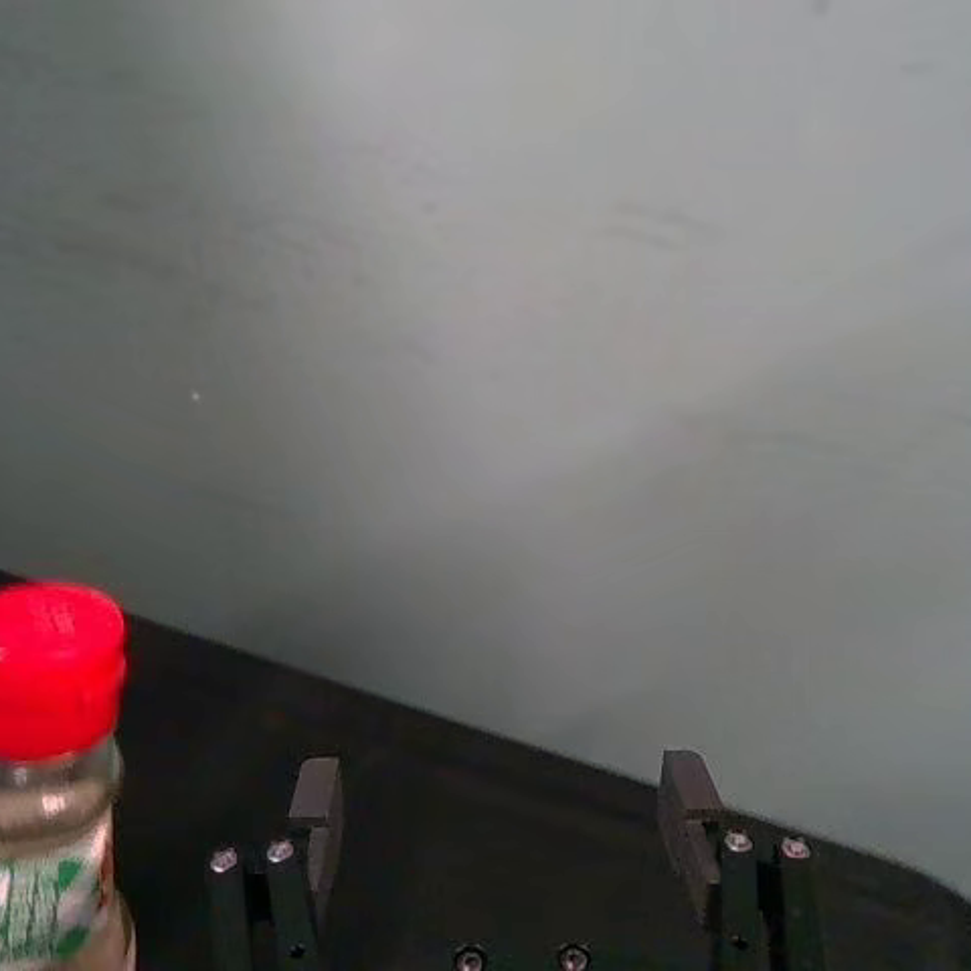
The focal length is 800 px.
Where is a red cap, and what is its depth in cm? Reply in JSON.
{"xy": [39, 656], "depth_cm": 15.7}
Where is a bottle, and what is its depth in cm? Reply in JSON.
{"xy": [31, 899], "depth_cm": 16.7}
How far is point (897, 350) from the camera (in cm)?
60.0
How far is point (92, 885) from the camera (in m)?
0.18
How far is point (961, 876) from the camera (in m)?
0.72
